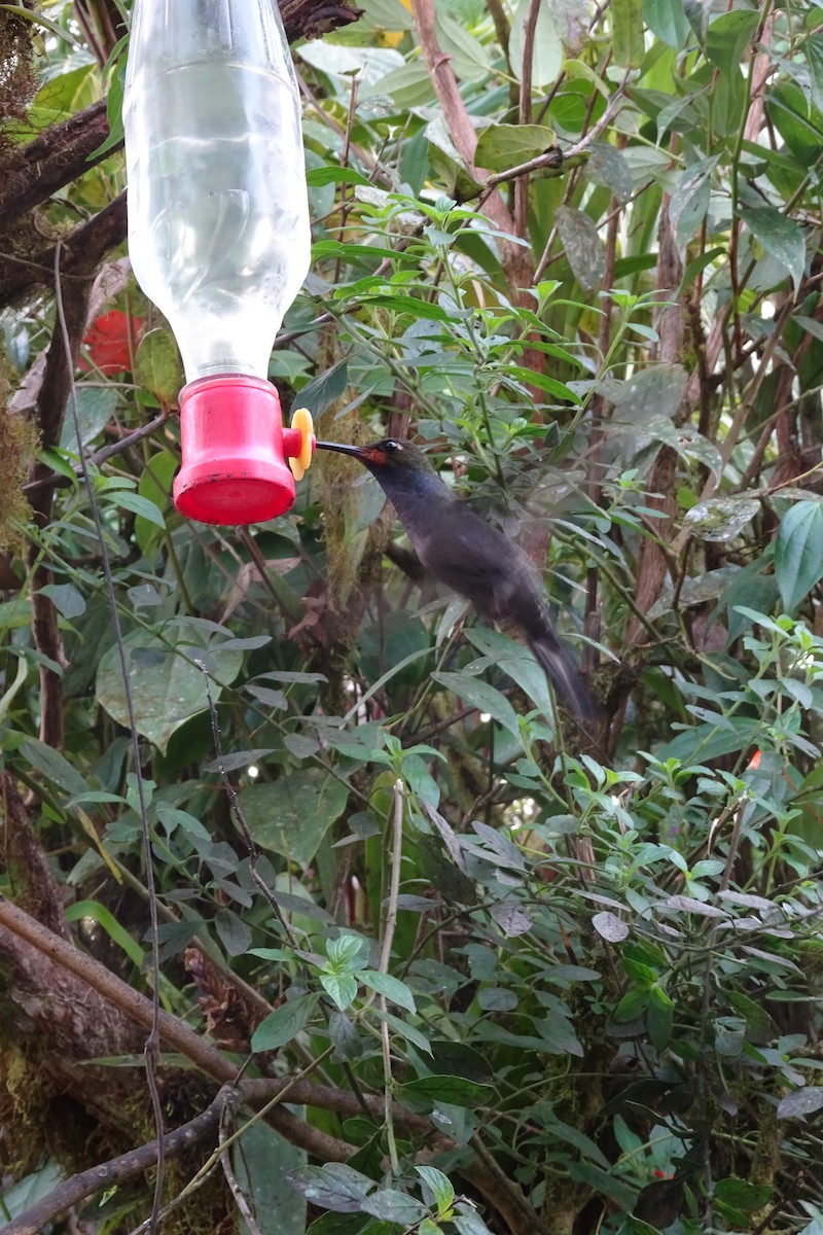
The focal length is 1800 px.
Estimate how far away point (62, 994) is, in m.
0.67
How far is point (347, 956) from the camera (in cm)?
55.5
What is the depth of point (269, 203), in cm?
60.5
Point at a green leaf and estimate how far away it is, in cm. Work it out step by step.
Location: (165, 678)
Opposite edges: (101, 706), (241, 653)
Size in the image = sqrt((241 - 101)^2 + (706 - 653)^2) = 150 px
Real size ≈ 5.9 cm
Depth = focal length * real size / size in the image = 1800 * 5.9 / 150 = 70.8 cm
